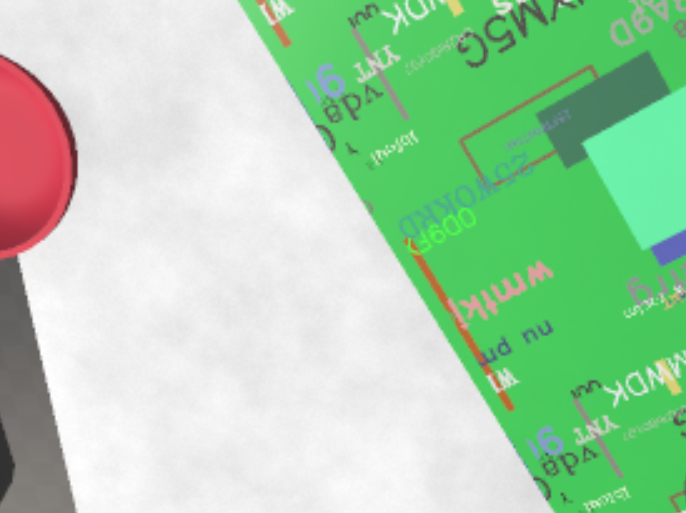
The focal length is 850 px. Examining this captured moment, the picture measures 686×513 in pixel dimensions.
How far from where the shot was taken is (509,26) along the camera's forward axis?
0.265m

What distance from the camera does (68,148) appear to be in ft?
1.055

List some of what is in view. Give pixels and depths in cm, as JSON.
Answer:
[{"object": "book", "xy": [634, 128], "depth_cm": 26.6}]

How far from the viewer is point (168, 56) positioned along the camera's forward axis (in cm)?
32.8

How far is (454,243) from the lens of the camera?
29.0 centimetres

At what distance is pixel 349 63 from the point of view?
28.0 cm

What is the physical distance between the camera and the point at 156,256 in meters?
0.355

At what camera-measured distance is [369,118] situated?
284 mm

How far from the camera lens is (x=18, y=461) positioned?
1.317 feet
